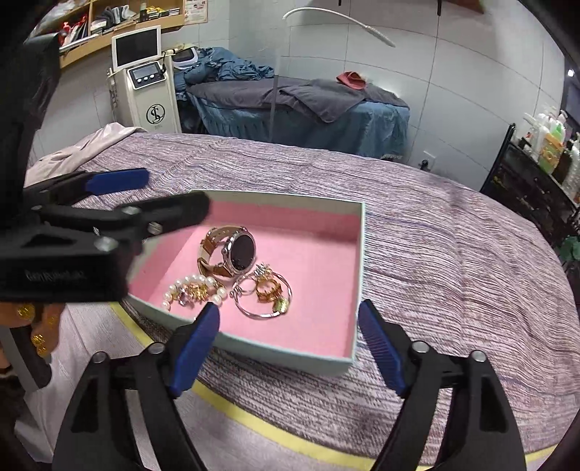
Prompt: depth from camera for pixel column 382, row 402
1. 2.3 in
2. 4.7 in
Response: 2

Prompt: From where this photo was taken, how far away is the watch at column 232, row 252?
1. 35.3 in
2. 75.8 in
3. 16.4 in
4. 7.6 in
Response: 4

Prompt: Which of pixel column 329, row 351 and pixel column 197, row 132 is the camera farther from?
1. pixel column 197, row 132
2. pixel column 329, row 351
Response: 1

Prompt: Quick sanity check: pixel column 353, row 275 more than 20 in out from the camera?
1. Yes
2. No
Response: 2

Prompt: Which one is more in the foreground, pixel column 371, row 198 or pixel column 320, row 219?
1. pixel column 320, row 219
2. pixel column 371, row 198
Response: 1

